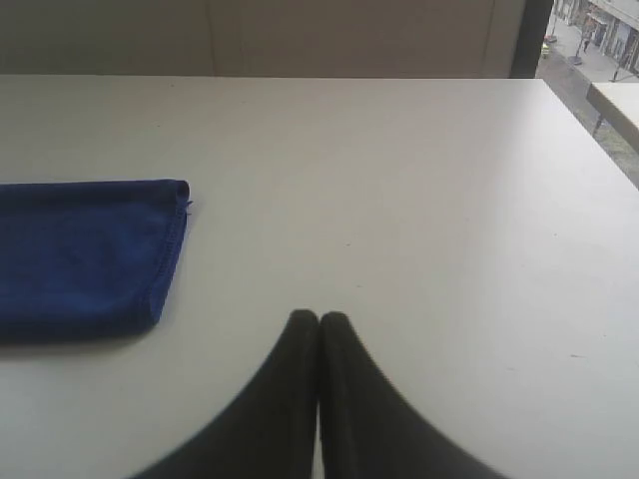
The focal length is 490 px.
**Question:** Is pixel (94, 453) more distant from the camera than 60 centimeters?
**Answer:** No.

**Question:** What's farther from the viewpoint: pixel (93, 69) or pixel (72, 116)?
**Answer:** Pixel (93, 69).

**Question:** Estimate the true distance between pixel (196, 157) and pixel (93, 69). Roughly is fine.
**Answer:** 39 centimeters.

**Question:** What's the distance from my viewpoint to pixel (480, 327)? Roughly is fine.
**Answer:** 32 centimeters.

